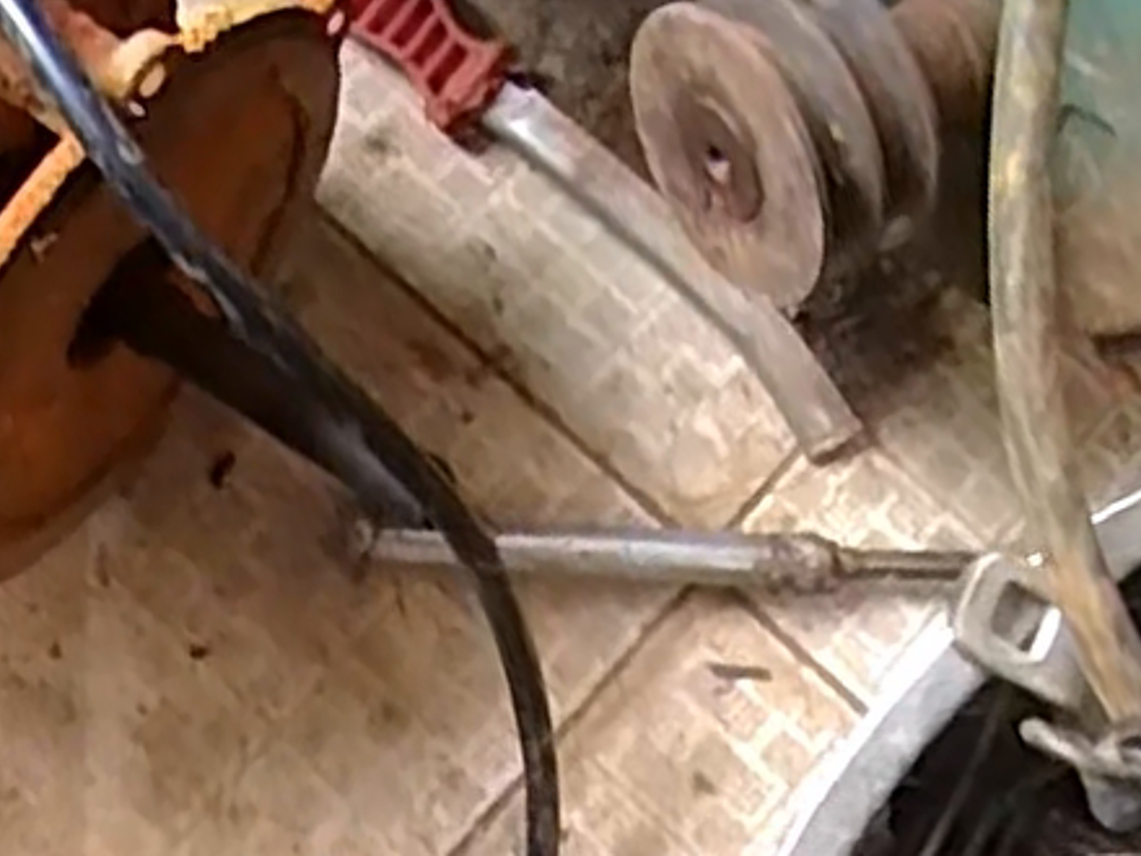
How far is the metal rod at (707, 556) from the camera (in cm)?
40.3
